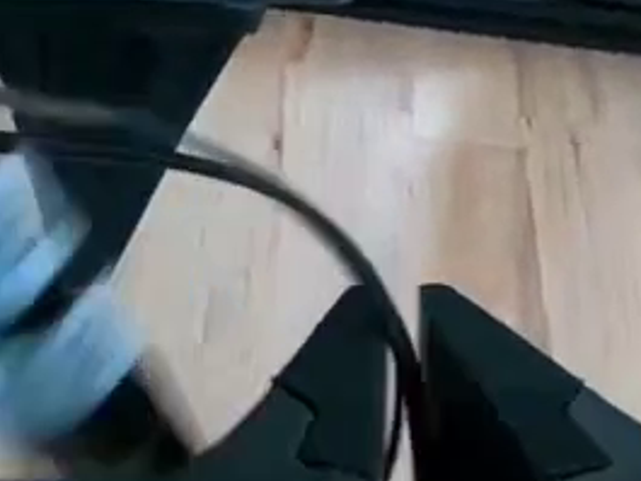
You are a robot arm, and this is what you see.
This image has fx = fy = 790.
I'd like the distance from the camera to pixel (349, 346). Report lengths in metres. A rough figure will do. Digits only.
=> 0.08
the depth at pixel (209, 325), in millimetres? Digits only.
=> 234
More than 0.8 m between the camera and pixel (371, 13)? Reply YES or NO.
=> NO
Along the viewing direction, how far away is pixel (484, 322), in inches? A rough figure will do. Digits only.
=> 4
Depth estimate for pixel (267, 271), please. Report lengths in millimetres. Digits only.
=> 248
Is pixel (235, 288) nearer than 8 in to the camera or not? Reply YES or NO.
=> NO
